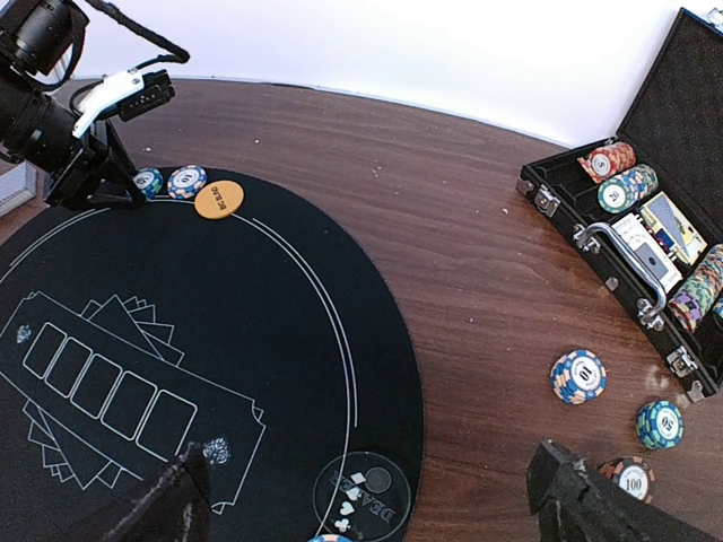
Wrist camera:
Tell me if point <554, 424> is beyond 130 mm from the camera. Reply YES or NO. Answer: YES
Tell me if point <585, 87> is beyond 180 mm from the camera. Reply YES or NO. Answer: YES
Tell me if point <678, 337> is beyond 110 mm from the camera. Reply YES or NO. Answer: YES
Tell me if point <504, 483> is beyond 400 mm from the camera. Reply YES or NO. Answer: NO
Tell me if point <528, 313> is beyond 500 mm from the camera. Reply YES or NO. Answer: NO
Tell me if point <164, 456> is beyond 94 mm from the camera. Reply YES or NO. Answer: YES
